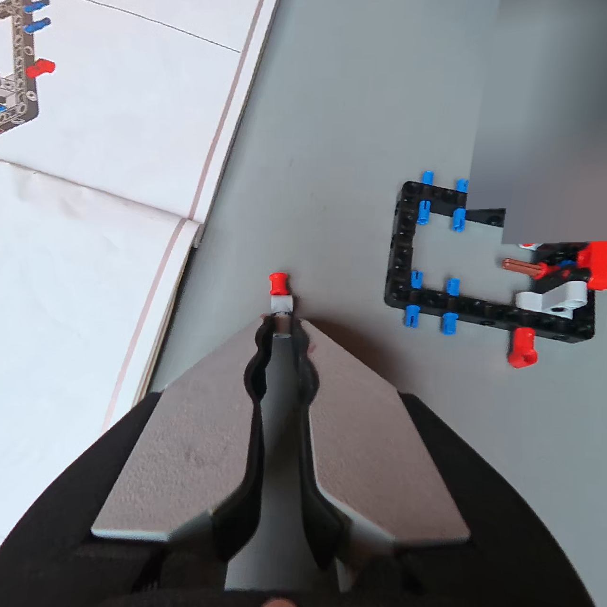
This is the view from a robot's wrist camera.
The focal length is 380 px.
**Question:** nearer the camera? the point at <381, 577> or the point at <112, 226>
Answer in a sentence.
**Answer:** I'd say the point at <381, 577>.

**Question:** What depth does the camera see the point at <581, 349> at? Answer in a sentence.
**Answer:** It's 0.175 m away.

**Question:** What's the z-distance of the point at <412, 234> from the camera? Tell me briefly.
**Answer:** About 0.171 m from the camera.

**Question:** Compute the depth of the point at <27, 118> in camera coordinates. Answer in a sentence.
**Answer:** It's about 0.159 m away.

